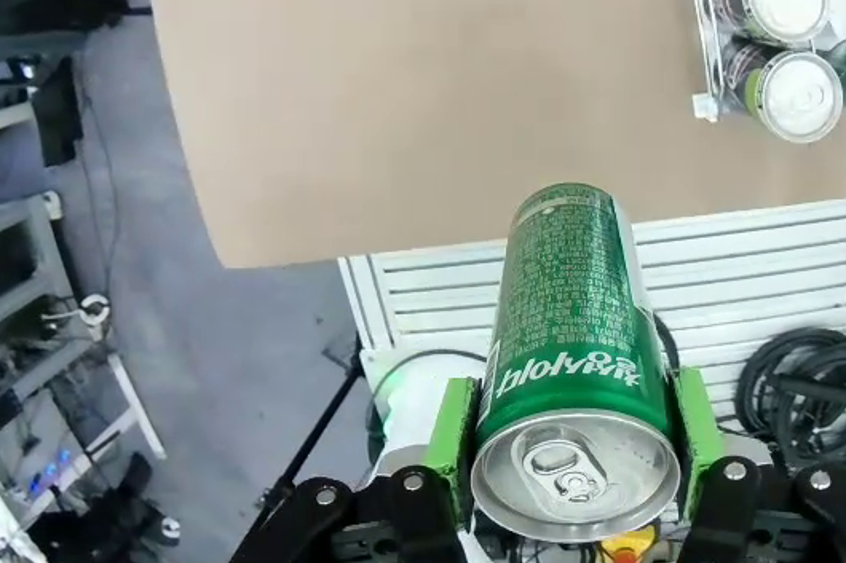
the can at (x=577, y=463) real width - 4.3 centimeters.
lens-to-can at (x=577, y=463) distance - 11.7 centimeters.
